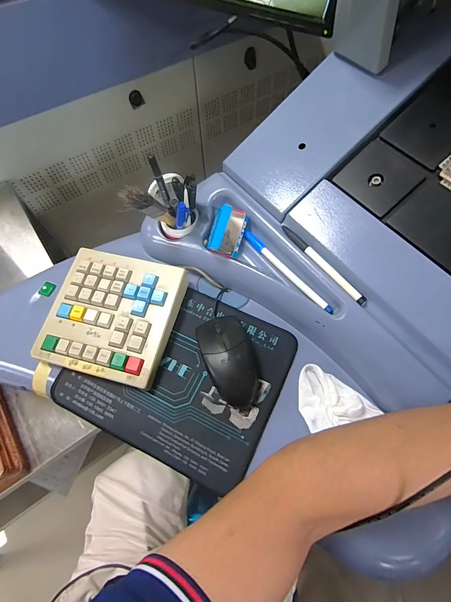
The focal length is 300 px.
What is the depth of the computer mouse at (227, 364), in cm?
36.2
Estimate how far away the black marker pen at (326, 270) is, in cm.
35.5
